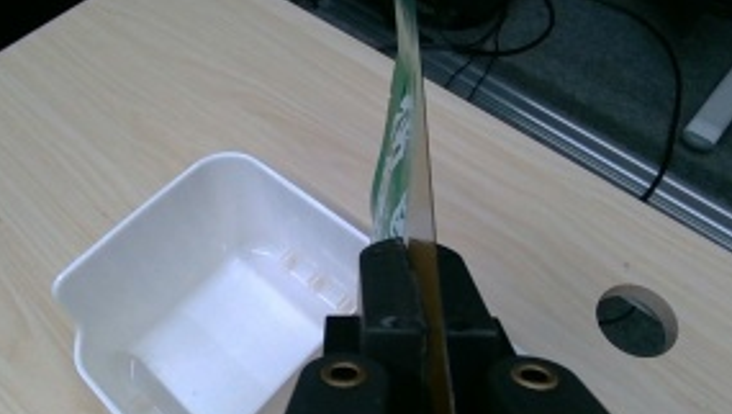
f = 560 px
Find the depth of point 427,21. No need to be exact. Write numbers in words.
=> One hundred forty-five centimetres
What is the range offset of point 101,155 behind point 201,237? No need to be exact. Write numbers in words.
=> Nine centimetres
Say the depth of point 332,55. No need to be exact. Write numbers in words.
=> Forty-eight centimetres
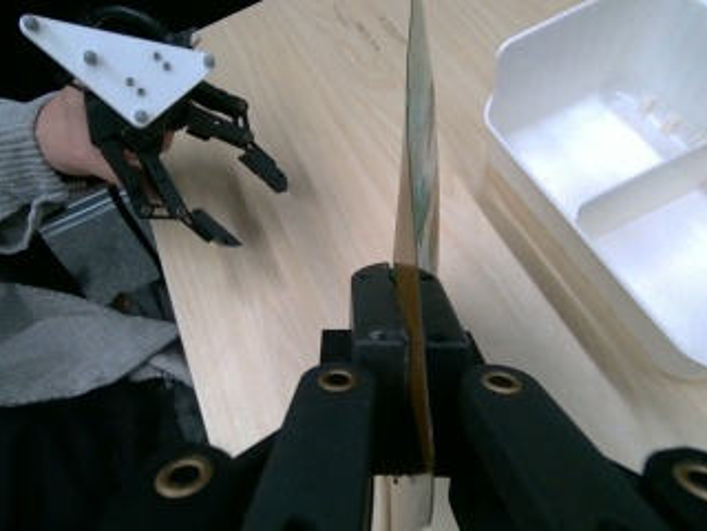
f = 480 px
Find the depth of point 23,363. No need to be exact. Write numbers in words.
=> Thirty-nine centimetres
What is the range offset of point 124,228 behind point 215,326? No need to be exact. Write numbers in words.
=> Ninety-one centimetres
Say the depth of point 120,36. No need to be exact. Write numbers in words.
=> Twenty-six centimetres
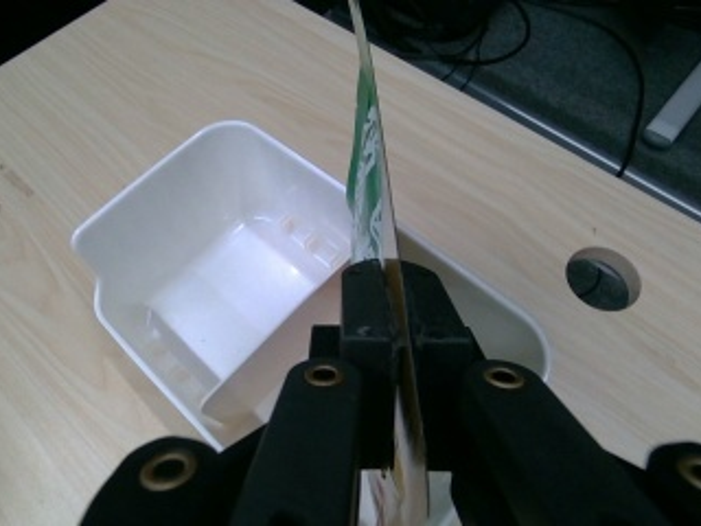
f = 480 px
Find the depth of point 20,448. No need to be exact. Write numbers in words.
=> Twenty-nine centimetres
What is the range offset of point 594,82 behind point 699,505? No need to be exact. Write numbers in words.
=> One hundred twenty-two centimetres
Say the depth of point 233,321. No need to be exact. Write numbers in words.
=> Thirty-two centimetres
